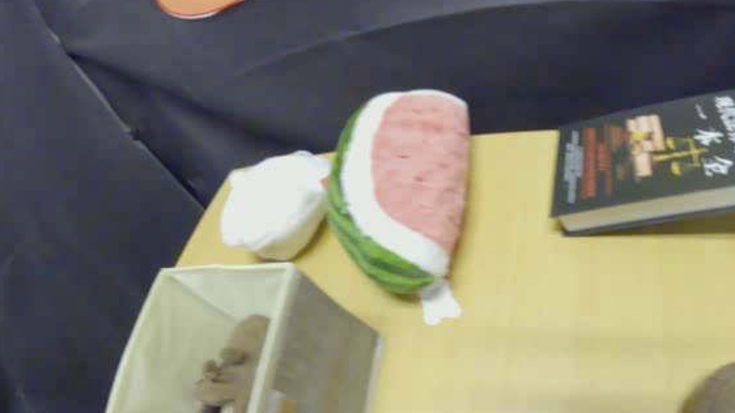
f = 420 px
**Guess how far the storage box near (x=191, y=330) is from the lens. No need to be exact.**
Around 42 cm.

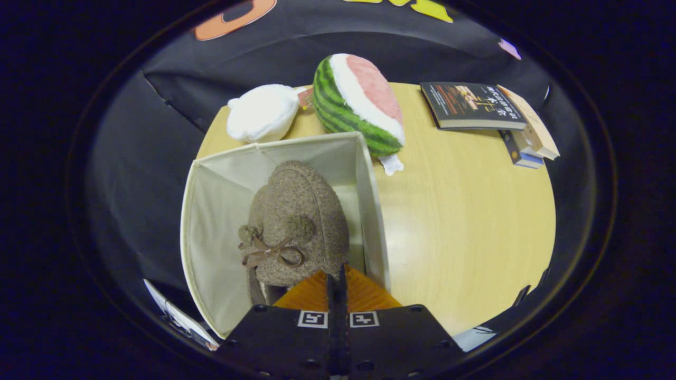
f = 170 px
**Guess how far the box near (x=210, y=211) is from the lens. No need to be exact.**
Around 17 cm.

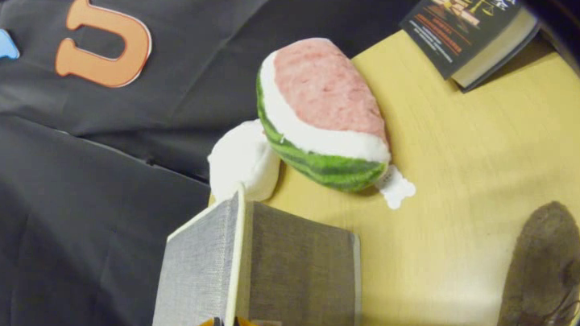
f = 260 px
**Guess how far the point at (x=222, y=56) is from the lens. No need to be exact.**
Around 59 cm.

